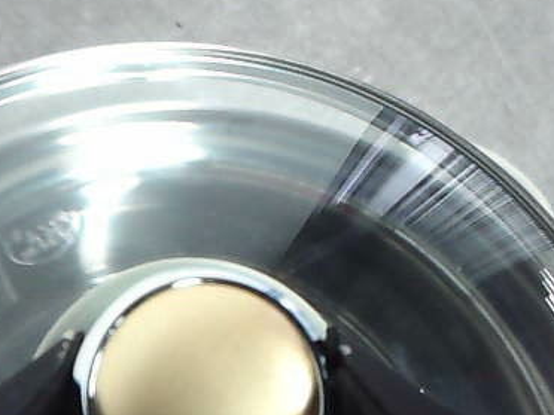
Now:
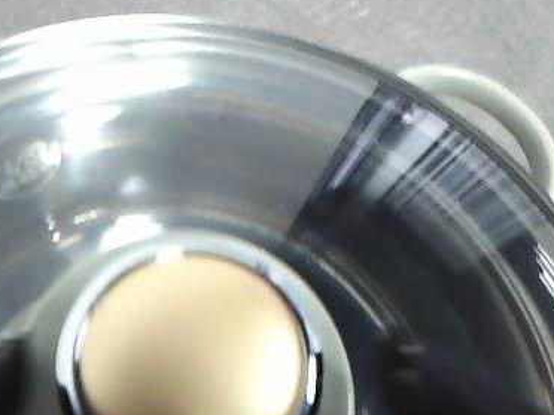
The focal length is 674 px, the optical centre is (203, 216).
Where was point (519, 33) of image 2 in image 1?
[518, 97]
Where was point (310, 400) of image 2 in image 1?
moved
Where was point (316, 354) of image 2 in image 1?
moved
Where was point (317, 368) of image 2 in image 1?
moved
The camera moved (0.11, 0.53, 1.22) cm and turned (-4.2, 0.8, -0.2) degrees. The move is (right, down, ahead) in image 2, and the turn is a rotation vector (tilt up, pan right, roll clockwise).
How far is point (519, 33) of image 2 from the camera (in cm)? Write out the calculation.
In image 1: (518, 97)
Lens distortion: small
With the camera's turn undone = (518, 97) rotated by (4.2, -0.8, 0.2) degrees = (512, 47)
Disparity in y = 47 − 33 = 14 px
Pixels from centre = 47 − 216 = -169 px
Depth = (focal length × move down − pixels from centre × move ahead) / disparity = (674 × 0.53 − (-169) × 1.22) / 14 = (357.22 − (-206.18)) / 14 = 563.4 / 14 = 40.2 cm
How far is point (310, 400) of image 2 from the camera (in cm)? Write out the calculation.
In image 1: it moved, so can't triangulate
Depth by eye ≈ 11.2 cm
